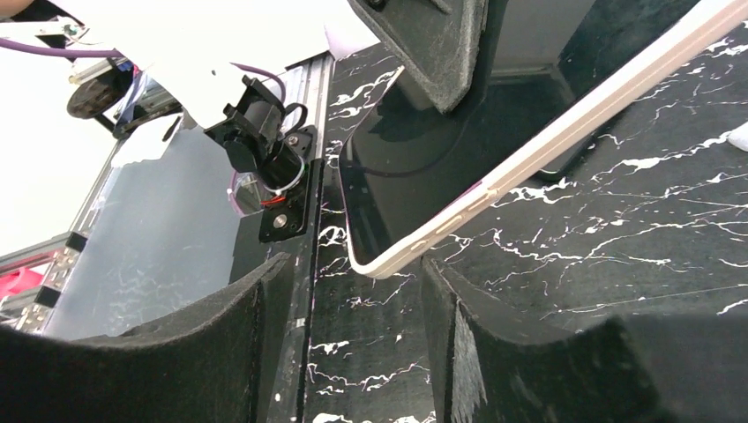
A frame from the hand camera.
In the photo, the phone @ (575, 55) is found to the right of the gripper.
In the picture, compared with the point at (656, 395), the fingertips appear higher.
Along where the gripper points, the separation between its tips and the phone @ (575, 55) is 0.6 centimetres.
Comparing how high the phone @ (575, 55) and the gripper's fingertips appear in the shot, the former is higher.
